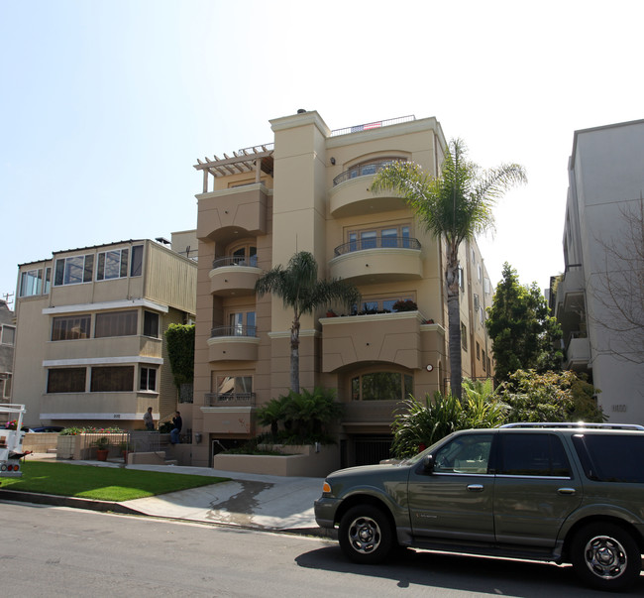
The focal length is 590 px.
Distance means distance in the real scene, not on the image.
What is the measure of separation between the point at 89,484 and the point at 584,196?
18.9m

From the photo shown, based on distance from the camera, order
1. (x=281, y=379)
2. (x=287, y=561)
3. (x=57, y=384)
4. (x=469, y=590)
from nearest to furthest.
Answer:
(x=469, y=590)
(x=287, y=561)
(x=281, y=379)
(x=57, y=384)

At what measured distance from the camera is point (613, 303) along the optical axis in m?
20.6

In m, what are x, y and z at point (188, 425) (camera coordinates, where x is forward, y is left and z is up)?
(27.33, 6.14, -5.85)

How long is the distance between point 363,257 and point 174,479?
11.6m

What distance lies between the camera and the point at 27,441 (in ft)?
84.5

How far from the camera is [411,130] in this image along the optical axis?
2486 cm

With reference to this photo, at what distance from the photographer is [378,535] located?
7.79 meters

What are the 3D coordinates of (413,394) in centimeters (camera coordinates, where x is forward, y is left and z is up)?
(2264, -350, -363)

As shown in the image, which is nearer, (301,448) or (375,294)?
(301,448)

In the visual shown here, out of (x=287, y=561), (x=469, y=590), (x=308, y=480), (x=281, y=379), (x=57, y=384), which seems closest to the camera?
(x=469, y=590)

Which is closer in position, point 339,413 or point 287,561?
point 287,561

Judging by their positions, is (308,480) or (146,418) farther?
(146,418)

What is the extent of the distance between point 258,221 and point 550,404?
14.4m

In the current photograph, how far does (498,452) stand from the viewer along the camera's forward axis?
758 cm

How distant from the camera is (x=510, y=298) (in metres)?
31.1

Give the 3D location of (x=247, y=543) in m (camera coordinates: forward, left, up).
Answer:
(9.12, 1.15, -3.76)

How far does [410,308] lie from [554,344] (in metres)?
16.6

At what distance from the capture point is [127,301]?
3161 cm

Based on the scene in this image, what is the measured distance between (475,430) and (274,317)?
689 inches

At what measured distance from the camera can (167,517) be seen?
11422mm

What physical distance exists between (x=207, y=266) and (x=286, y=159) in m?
6.20

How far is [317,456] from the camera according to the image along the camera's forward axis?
20.7 meters
